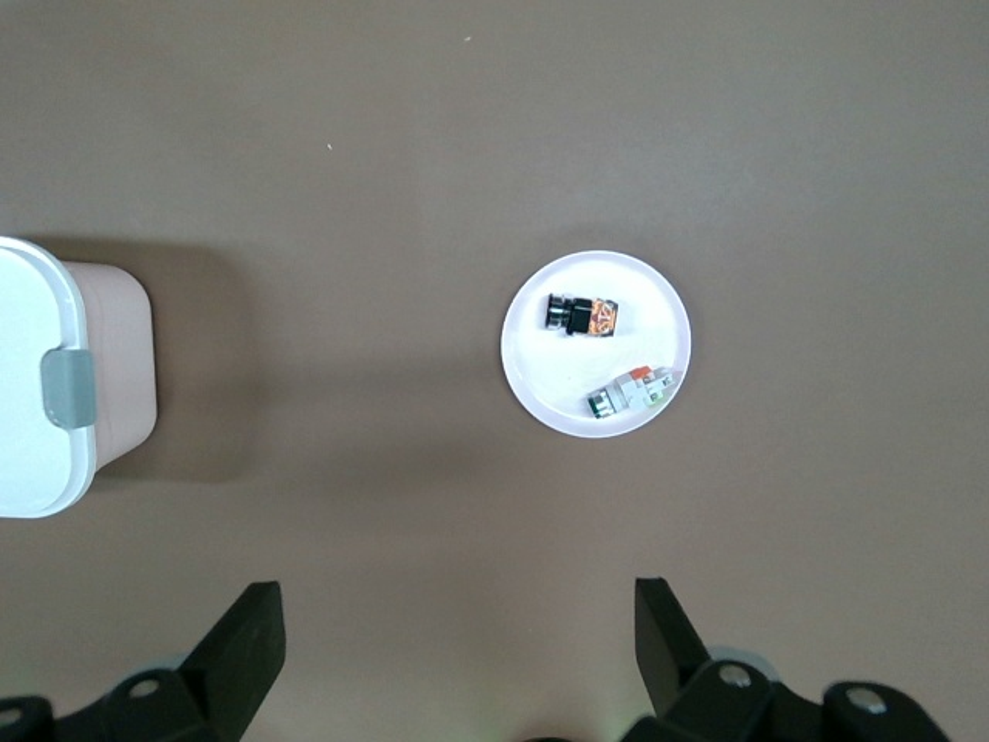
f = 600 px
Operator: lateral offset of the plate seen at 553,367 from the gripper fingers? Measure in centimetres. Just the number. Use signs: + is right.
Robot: +6.9
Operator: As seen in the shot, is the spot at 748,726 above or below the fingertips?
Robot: below
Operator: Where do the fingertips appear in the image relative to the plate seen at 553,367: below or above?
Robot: below
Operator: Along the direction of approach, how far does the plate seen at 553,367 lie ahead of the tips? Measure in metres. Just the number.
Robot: 0.426
